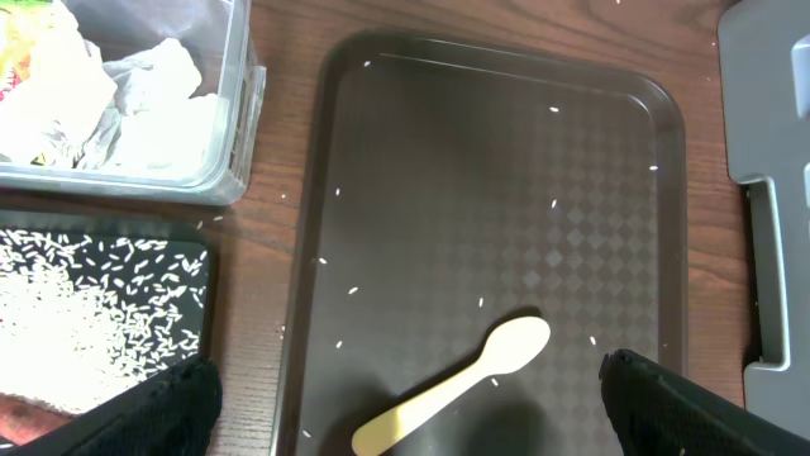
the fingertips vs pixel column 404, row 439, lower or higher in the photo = Higher.
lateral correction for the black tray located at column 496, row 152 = Right.
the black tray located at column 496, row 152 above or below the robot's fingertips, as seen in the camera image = Above.
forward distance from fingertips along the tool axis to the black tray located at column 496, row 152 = 249 millimetres.
